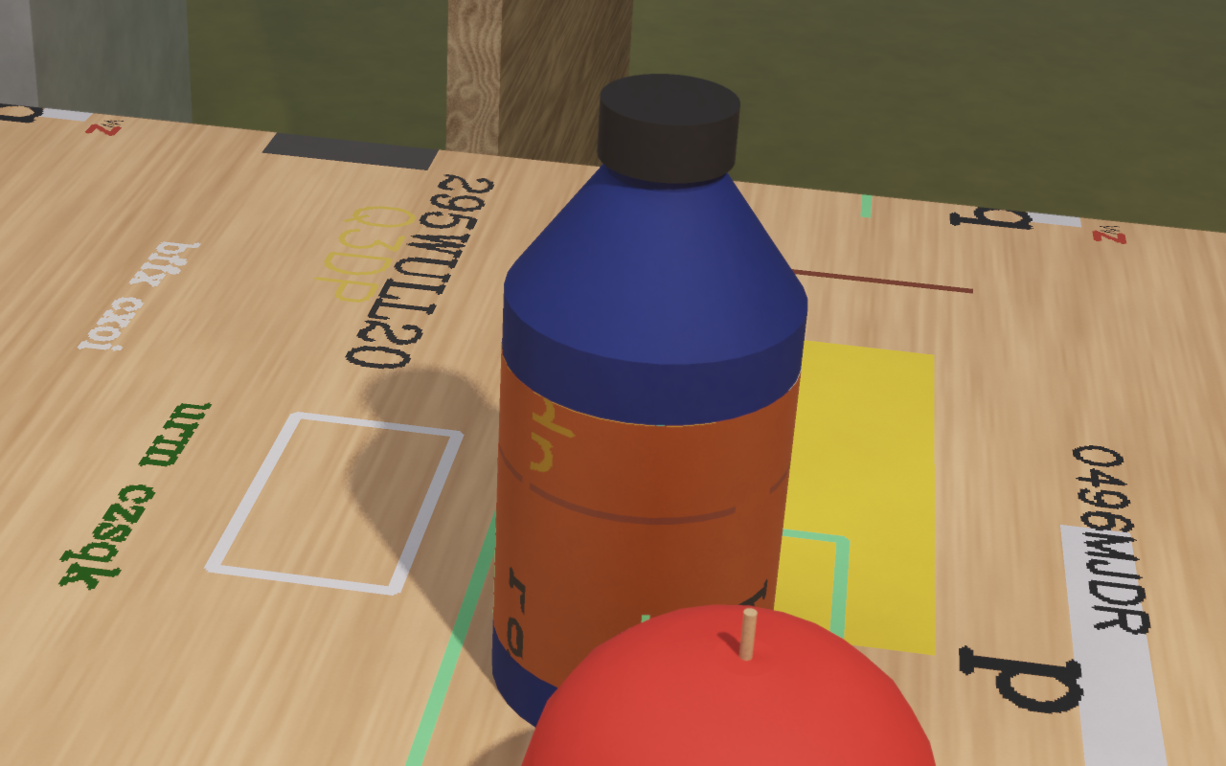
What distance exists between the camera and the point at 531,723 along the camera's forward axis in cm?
48.0

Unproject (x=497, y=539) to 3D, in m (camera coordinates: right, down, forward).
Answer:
(-0.027, 0.037, 0.475)

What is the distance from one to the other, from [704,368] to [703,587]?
5.7 cm

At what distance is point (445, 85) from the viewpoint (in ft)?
8.276

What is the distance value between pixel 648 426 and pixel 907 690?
11.7 cm

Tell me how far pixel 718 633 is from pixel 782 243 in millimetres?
354

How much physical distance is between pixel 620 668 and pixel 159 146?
448 millimetres

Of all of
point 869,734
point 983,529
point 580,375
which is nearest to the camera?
point 869,734

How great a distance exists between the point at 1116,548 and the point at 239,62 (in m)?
2.132

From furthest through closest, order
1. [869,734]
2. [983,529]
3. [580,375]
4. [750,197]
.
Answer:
[750,197] → [983,529] → [580,375] → [869,734]

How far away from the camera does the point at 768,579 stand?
0.471m

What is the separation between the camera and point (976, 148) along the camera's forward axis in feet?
7.995

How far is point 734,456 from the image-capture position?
0.438 meters

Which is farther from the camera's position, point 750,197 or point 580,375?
point 750,197

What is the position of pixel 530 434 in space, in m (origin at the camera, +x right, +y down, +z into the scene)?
(-0.018, 0.011, 0.444)

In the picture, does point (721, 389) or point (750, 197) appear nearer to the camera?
point (721, 389)

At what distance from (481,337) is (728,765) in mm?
306

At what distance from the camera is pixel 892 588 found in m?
0.538

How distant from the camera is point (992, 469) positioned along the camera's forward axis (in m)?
0.595

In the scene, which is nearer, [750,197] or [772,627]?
[772,627]

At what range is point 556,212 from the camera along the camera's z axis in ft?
2.420

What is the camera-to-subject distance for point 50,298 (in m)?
0.656

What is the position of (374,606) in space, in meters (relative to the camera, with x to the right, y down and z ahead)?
(-0.061, 0.057, 0.518)
